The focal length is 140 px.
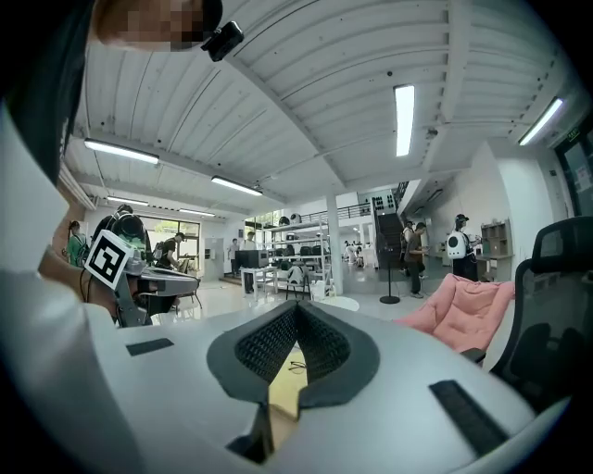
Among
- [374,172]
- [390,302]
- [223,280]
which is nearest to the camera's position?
[390,302]

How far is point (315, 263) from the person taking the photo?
3442 millimetres

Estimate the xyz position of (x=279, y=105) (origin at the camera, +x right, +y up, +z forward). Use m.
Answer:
(-0.194, 1.434, 1.249)

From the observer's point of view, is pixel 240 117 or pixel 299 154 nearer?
pixel 240 117

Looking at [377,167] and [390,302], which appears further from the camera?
[377,167]

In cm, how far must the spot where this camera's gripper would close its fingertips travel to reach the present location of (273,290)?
413.8

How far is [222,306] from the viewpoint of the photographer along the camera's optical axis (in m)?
2.742

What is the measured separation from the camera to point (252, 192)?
3045 mm

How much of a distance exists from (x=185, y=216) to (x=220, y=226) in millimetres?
1601

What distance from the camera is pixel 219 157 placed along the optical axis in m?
2.252

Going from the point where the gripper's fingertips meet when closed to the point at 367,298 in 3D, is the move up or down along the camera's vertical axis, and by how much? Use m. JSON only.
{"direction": "down", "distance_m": 1.369}

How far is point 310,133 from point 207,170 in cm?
211.7

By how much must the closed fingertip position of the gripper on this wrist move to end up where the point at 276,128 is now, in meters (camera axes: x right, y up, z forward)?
(-0.282, 1.560, 1.635)

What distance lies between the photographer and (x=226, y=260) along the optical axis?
19.069ft

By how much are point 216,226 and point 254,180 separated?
358.2cm

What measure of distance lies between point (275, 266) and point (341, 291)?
1923 mm

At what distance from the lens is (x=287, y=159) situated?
2.525m

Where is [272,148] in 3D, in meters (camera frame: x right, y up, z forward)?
(-0.409, 1.449, 2.189)

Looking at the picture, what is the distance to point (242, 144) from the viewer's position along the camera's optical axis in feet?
6.618

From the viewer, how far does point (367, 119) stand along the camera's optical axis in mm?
1533

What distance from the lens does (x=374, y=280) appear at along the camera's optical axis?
3095 millimetres

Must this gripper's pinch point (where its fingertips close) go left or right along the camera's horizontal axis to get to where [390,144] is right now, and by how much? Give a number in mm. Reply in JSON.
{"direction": "right", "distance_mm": 1657}

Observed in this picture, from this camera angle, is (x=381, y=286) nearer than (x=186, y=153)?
No

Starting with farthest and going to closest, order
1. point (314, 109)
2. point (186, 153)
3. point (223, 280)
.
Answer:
point (223, 280) → point (186, 153) → point (314, 109)

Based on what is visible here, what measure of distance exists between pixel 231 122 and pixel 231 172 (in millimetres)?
1398

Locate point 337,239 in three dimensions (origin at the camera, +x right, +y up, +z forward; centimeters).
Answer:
(103.6, -16.7, 345.9)

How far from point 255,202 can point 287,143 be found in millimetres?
3007
